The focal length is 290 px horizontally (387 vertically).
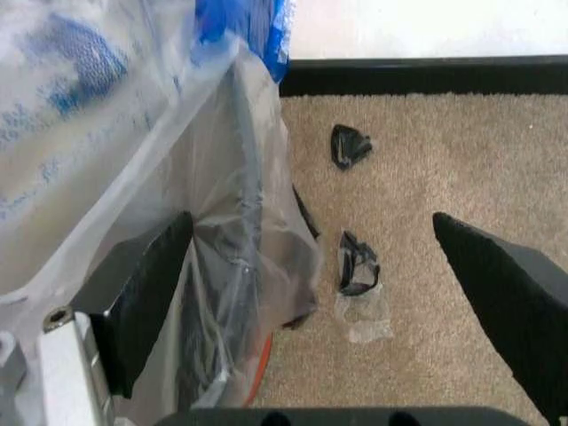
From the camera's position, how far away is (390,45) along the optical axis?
391 mm

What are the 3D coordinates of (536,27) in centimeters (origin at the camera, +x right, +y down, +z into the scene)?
(32.6, -18.1, 36.3)

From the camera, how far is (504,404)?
312 millimetres

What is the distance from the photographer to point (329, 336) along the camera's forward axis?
345 mm

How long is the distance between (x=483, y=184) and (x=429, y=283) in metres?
0.14

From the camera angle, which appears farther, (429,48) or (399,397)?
(429,48)

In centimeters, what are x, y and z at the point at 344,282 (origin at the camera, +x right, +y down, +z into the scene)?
(8.0, 6.3, 36.2)

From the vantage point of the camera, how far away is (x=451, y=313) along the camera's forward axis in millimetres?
345

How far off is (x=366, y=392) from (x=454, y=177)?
9.87 inches

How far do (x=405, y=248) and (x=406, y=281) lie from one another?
33mm

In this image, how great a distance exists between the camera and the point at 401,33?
0.38 meters

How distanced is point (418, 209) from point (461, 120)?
135mm

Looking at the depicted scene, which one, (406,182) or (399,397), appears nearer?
(399,397)

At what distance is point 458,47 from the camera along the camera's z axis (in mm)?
389

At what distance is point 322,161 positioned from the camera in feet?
1.37

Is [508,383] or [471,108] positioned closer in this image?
[508,383]

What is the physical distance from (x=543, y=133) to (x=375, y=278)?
304 millimetres

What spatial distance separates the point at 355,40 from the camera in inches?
15.24

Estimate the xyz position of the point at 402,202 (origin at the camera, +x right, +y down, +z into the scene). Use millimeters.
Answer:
(166, -13, 392)

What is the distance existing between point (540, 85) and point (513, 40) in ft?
0.30

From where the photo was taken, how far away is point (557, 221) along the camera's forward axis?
37.0 centimetres
